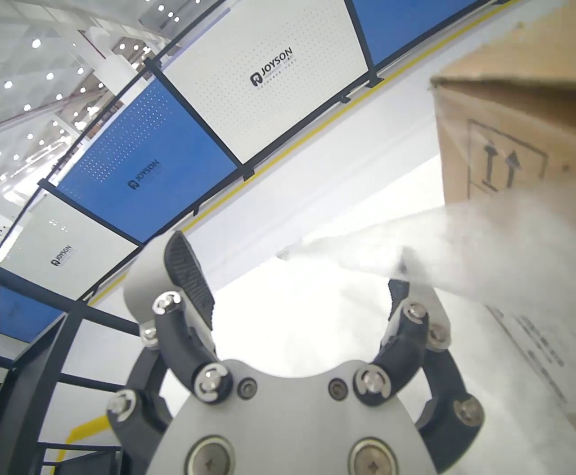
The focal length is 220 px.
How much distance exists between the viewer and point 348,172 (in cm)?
143.1

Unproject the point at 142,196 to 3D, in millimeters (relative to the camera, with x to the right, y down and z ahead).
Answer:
(-1559, -423, 2165)

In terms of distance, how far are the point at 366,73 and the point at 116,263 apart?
3392 mm

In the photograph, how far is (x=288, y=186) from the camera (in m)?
1.720

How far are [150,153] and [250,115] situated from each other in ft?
3.256

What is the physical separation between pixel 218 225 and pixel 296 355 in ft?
6.232

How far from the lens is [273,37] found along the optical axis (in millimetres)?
1628

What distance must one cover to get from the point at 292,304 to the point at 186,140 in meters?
2.181

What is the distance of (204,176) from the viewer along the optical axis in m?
2.193

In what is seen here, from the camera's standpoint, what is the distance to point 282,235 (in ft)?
4.599

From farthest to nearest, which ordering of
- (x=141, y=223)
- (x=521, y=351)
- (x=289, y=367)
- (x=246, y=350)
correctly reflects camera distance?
(x=141, y=223), (x=246, y=350), (x=289, y=367), (x=521, y=351)

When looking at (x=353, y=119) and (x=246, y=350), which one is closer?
(x=246, y=350)

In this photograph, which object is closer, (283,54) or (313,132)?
(283,54)

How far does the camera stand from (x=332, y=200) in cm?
135.4

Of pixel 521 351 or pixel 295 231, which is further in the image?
pixel 295 231

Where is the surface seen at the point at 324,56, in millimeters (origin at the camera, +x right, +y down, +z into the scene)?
(264, -1570, 1790)

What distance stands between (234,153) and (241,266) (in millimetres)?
1274

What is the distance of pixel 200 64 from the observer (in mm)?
1623

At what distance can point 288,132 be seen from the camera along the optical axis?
2.133 m

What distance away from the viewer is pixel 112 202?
2116mm

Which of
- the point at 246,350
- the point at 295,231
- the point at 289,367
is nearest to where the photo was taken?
the point at 289,367

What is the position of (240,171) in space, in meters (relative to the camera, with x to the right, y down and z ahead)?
(-0.554, -0.704, 2.261)

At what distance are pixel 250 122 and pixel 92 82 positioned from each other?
9.691ft
